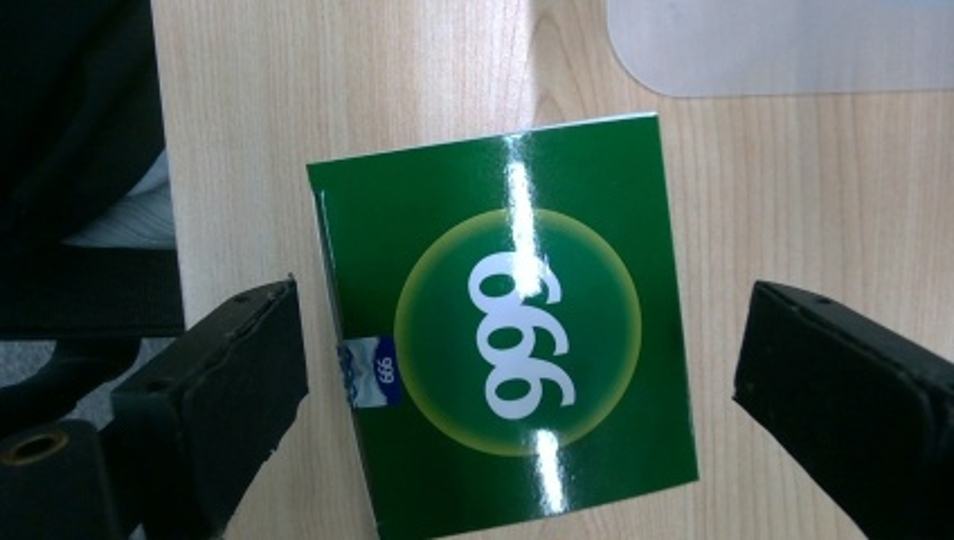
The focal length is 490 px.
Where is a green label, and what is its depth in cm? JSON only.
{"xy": [518, 372], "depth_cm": 11.0}
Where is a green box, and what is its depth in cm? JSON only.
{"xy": [498, 235], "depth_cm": 10.7}
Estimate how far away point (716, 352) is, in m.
0.192
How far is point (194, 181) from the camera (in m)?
0.168
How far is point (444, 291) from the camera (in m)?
0.107
